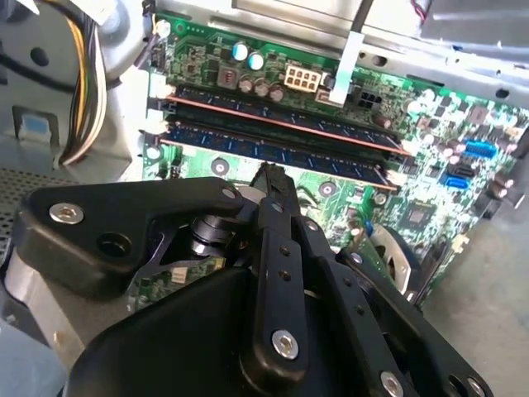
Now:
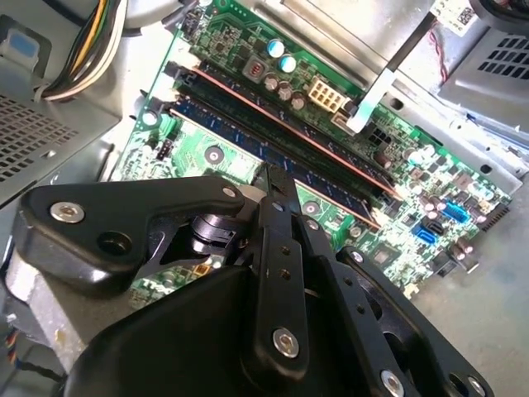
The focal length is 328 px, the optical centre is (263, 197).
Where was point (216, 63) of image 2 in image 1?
[192, 83]
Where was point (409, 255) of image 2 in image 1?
[446, 207]
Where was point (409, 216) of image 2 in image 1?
[431, 167]
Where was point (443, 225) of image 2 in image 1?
[472, 166]
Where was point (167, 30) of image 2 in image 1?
[142, 70]
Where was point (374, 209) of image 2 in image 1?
[389, 172]
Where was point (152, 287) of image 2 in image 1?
hidden
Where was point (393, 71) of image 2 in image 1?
[358, 30]
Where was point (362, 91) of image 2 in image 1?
[337, 61]
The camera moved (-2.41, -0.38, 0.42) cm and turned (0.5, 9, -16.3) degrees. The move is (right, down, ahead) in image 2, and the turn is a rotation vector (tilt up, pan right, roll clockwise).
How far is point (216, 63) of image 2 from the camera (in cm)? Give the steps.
Same point in image 1: (192, 83)
Lens distortion: small
Corrected for the turn = (192, 83) rotated by (-0.5, -9, 16.3) degrees = (173, 58)
Parallax in x = 173 − 216 = -43 px
Pixels from centre = 173 − 263 = -90 px
Depth = (focal length × move right − pixels from centre × move ahead) ÷ parallax = (328 × (-2.41) − (-90) × 0.42) ÷ (-43) = (-790.48 − (-37.8)) ÷ (-43) = -752.68 ÷ (-43) = 17.5 cm
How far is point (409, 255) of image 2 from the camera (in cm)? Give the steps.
Same point in image 1: (446, 207)
Lens distortion: small
Corrected for the turn = (446, 207) rotated by (-0.5, -9, 16.3) degrees = (375, 250)
Parallax in x = 375 − 409 = -34 px
Pixels from centre = 375 − 263 = 112 px
Depth = (focal length × move right − pixels from centre × move ahead) ÷ parallax = (328 × (-2.41) − 112 × 0.42) ÷ (-34) = (-790.48 − 47.04) ÷ (-34) = -837.52 ÷ (-34) = 24.6 cm
